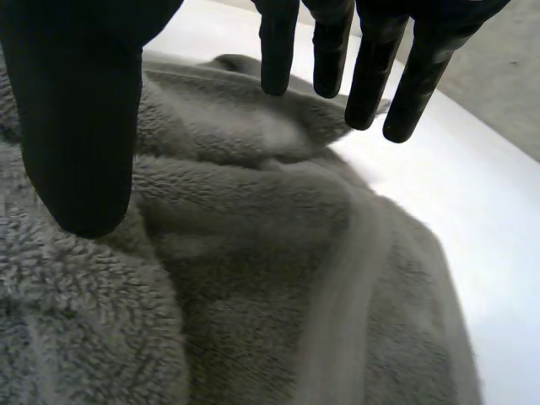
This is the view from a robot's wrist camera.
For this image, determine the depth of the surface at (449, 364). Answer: about 15.9cm
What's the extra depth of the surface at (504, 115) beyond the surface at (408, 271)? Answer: about 38.9cm
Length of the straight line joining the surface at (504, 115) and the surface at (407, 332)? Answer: about 58.1cm
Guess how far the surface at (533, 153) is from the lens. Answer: about 54.3cm
